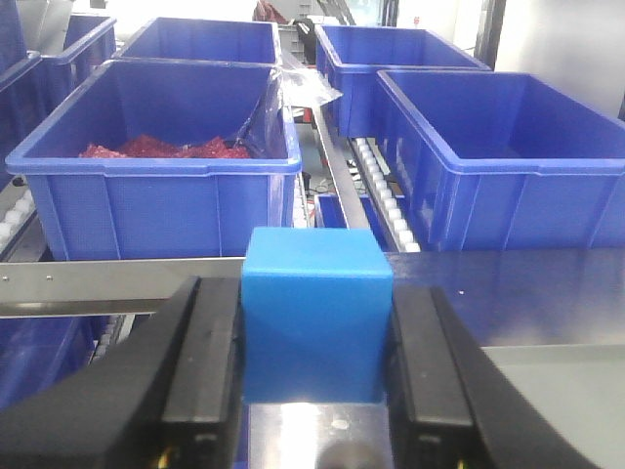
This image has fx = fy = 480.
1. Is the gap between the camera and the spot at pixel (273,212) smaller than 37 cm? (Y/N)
N
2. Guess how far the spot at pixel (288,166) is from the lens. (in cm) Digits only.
60.2
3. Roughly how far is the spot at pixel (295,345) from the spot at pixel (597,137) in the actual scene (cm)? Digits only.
88.3
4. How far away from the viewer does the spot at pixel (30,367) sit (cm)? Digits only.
119.7
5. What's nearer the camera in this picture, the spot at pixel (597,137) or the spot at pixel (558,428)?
spot at pixel (558,428)
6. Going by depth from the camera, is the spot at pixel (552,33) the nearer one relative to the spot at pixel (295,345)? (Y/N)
N
